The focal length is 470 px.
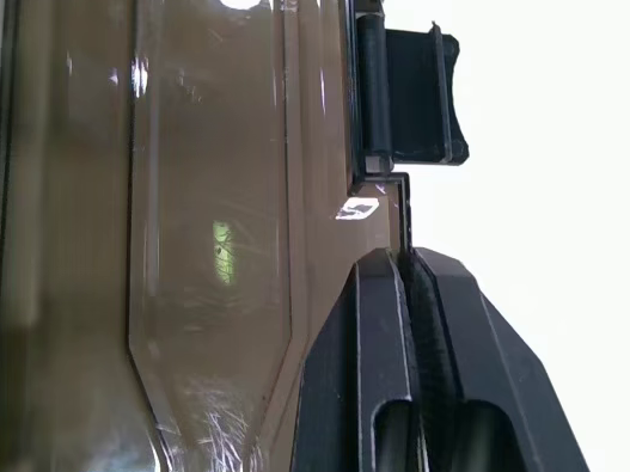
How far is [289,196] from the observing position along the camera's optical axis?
118 mm

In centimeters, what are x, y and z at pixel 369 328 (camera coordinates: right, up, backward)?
(0.8, -1.3, -6.8)

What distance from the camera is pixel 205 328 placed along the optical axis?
0.112 meters

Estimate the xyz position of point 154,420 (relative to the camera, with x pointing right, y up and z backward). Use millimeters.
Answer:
(-36, -42, -108)

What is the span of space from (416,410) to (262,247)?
0.065 metres

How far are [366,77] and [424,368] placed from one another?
66 mm

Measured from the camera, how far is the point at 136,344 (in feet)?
0.355

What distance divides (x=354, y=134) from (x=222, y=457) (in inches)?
3.06

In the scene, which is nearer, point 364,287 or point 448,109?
point 364,287

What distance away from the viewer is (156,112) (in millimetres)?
120

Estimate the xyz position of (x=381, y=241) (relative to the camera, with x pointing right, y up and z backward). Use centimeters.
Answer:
(1.5, -0.1, -10.8)

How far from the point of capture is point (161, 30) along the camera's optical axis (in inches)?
4.81

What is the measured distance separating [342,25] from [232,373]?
85 millimetres

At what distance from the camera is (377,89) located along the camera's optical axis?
0.104 m

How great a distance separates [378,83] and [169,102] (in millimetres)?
54

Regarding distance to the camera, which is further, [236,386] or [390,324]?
[236,386]

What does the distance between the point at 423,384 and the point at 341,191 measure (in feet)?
0.205

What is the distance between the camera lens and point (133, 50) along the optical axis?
118mm

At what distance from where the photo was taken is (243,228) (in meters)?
0.117

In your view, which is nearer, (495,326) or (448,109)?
(495,326)

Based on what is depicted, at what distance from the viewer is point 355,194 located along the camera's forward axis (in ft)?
0.319
